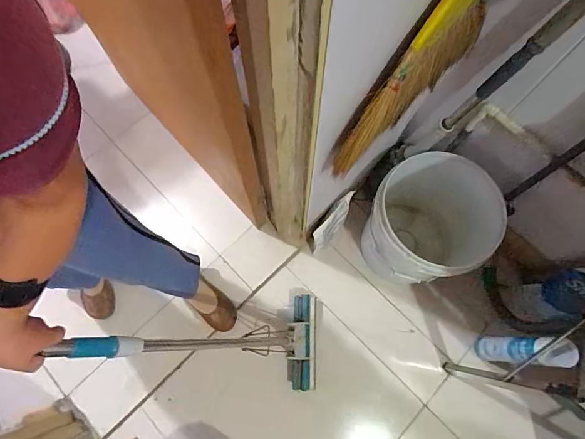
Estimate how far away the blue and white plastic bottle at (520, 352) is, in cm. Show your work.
Opposite edges: (474, 348), (579, 353)
True span ≈ 27.6 cm
Span in pixels = √((579 - 474)² + (353 - 348)²) = 105 px
Focal length ≈ 360 px
Distance from the camera = focal length · true span / span in pixels = 360 · 27.6 / 105 = 94.6 cm
